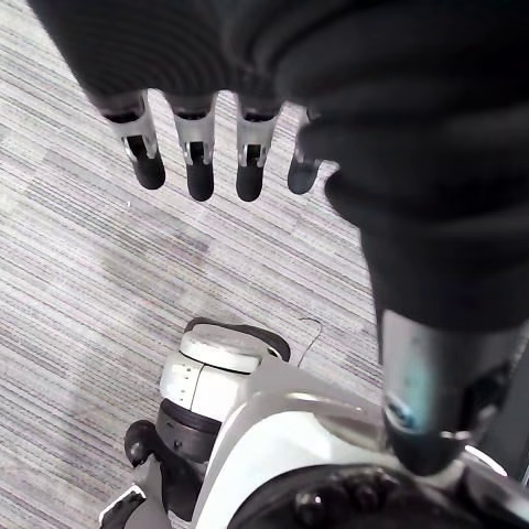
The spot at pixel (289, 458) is 464 mm above the floor.
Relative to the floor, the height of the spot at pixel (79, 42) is 524 mm.
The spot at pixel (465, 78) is 551 mm above the floor.
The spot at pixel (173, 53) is 525 mm above the floor.
